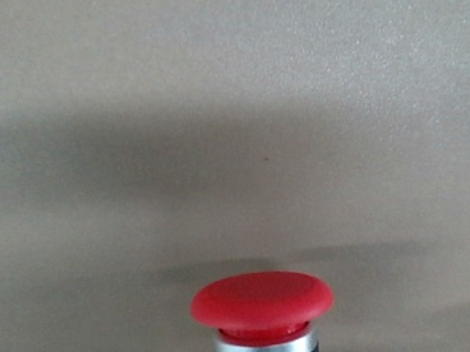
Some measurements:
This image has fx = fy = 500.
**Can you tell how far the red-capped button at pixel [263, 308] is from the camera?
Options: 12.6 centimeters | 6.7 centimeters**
12.6 centimeters

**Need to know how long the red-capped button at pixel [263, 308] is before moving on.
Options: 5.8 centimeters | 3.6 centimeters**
3.6 centimeters

